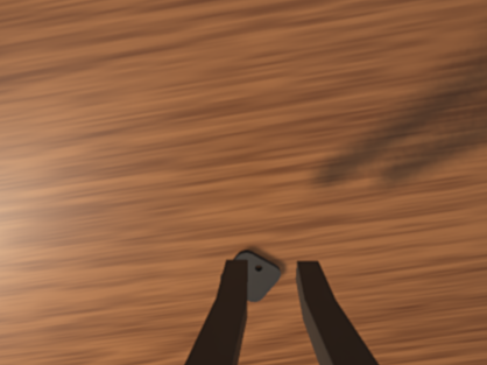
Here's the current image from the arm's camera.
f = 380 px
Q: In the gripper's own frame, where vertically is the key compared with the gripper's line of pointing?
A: Down by 0.03 m.
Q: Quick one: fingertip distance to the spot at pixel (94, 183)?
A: 0.09 m.
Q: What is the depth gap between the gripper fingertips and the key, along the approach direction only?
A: 0.03 m.
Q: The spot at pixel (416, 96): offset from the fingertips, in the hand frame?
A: Right by 0.06 m, then up by 0.06 m, then forward by 0.03 m.
